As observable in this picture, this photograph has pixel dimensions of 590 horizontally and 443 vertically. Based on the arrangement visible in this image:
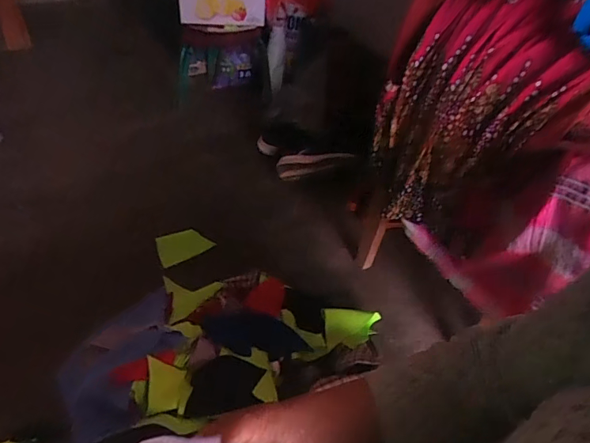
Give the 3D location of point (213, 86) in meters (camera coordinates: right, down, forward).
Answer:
(-0.410, -0.676, 2.216)

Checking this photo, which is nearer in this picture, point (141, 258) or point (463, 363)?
point (463, 363)

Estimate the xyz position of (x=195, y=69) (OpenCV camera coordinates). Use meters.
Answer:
(-0.461, -0.708, 2.054)

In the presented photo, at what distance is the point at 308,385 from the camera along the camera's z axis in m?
0.813

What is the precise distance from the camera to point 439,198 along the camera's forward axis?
0.813 meters

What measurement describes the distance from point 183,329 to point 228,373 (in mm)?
143

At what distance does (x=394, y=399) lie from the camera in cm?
40.1

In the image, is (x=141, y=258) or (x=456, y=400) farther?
(x=141, y=258)

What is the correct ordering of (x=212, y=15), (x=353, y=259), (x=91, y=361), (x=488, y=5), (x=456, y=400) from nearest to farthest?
(x=456, y=400) < (x=488, y=5) < (x=91, y=361) < (x=353, y=259) < (x=212, y=15)

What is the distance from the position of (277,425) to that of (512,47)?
24.69 inches

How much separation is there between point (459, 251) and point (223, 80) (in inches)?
66.81

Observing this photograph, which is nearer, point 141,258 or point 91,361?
point 91,361

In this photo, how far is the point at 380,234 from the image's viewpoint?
109.2cm

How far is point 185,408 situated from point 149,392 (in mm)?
70

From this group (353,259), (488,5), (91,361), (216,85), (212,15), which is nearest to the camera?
(488,5)

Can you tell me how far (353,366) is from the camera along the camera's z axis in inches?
32.56

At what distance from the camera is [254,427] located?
353 mm

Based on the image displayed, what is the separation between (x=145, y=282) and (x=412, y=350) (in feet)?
3.469

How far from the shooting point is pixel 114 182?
1613 millimetres

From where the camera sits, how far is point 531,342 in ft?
1.107

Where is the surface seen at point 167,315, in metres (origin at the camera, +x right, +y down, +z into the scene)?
(-0.291, 0.214, 1.008)

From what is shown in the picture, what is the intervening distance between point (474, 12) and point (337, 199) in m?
0.716

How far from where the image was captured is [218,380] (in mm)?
823
